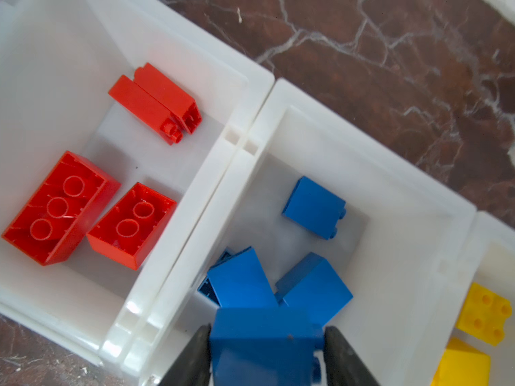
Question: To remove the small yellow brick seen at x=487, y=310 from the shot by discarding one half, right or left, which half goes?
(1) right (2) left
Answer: 1

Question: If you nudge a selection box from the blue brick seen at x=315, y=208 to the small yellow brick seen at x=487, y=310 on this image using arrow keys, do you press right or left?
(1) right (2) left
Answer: 1

